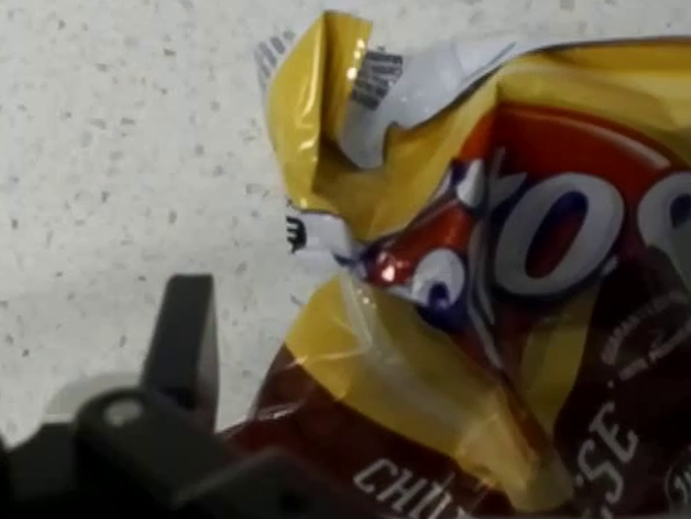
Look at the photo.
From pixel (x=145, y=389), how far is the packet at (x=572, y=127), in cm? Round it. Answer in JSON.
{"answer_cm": 8}

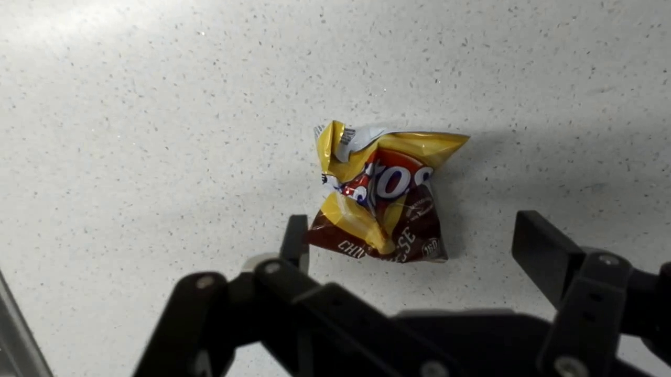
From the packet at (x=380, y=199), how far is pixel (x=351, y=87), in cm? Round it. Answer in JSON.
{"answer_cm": 8}

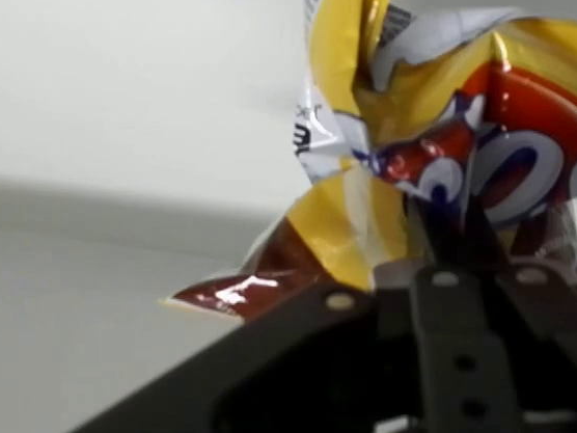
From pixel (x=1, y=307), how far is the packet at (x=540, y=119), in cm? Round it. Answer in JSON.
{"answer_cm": 40}

